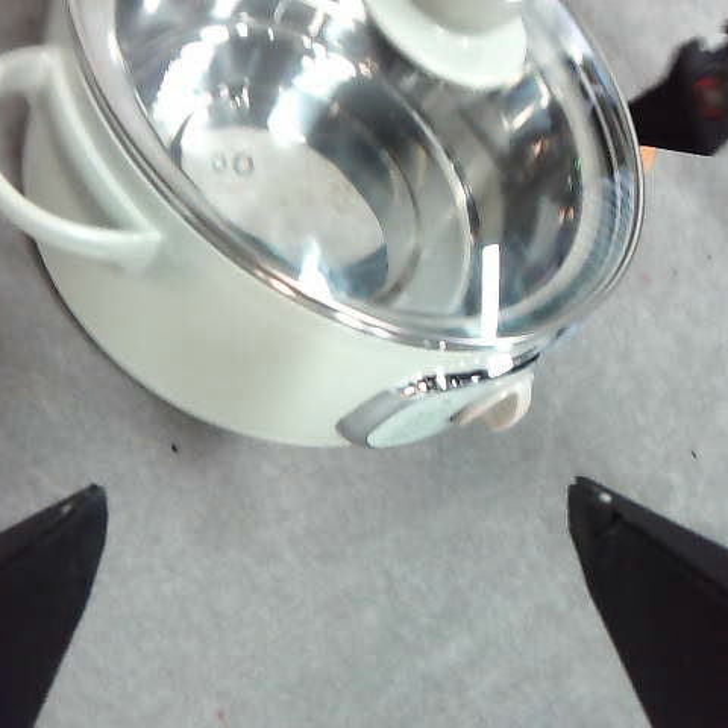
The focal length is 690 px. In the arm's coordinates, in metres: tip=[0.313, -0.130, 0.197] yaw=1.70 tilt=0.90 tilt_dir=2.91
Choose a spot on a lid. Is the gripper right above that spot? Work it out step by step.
Lid: pixel (345, 169)
Going straight down, the gripper lands at: (155, 618)
Gap right in the image ≈ 0.075 m
Gap up in the image ≈ 0.247 m
Image right, in the arm's axes = (cos(yaw), sin(yaw)) = (cos(1.70), sin(1.70)) = (-0.129, 0.992)
Image up, in the arm's axes = (-sin(yaw), cos(yaw)) = (-0.992, -0.129)
Move = gap right * image right + gap up * image up = 0.075 * (-0.129, 0.992) + 0.247 * (-0.992, -0.129) = (-0.255, 0.043) m
Goal = tip + move = (0.313, -0.130) + (-0.255, 0.043) = (0.058, -0.087) m
Distance to move = sqrt((-0.255)^2 + 0.043^2) = 0.259 m
Lined up (within 0.02 m)? 0.259 >= 0.02, so no
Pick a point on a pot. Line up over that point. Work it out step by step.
Pot: pixel (222, 348)
Going straight down, the gripper lands at: (155, 618)
Gap right in the image ≈ -0.004 m
Gap up in the image ≈ 0.081 m
Image right, in the arm's axes = (cos(yaw), sin(yaw)) = (cos(1.70), sin(1.70)) = (-0.129, 0.992)
Image up, in the arm's axes = (-sin(yaw), cos(yaw)) = (-0.992, -0.129)
Move = gap right * image right + gap up * image up = -0.004 * (-0.129, 0.992) + 0.081 * (-0.992, -0.129) = (-0.080, -0.014) m
Goal = tip + move = (0.313, -0.130) + (-0.080, -0.014) = (0.233, -0.144) m
Distance to move = sqrt((-0.080)^2 + (-0.014)^2) = 0.081 m
Lined up before moving (within 0.02 m)? 0.081 >= 0.02, so no
